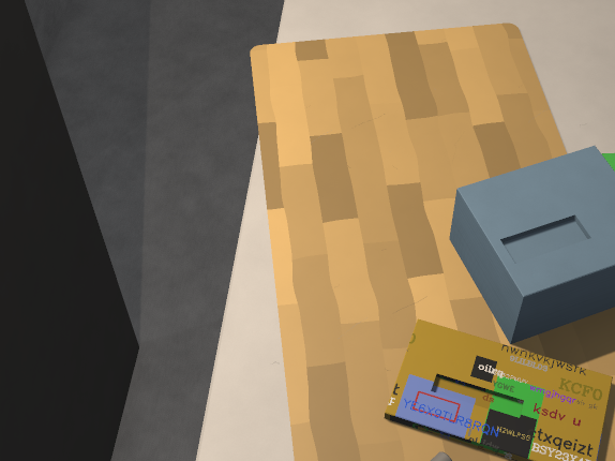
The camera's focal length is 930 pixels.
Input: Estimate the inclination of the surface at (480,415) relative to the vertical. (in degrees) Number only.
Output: 90
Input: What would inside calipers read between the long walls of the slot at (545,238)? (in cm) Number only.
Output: 2
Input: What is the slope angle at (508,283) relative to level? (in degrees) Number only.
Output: 89
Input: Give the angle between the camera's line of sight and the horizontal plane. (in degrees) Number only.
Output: 53
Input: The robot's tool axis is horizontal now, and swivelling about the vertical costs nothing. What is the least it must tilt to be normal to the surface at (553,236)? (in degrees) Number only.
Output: 90
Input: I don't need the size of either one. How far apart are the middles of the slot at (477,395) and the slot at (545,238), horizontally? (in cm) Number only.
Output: 10
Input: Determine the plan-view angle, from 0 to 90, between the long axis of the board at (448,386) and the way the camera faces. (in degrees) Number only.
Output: 67
